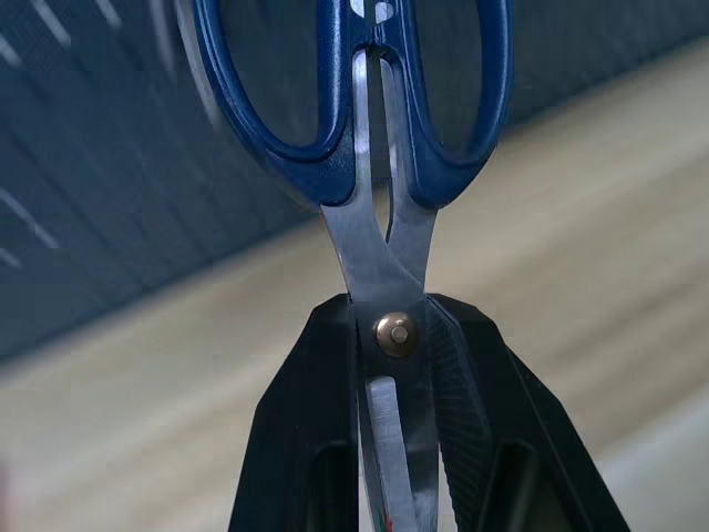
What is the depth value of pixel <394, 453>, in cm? It's roughly 9.0 cm from the lens.
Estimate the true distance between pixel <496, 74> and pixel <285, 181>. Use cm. roughly 5.2 cm
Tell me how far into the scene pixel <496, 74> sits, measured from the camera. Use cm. I'd say 9.4 cm.
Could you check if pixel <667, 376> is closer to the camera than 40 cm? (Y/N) Y.
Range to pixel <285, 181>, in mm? The depth is 83 mm.
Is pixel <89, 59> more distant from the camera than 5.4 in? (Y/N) Y.
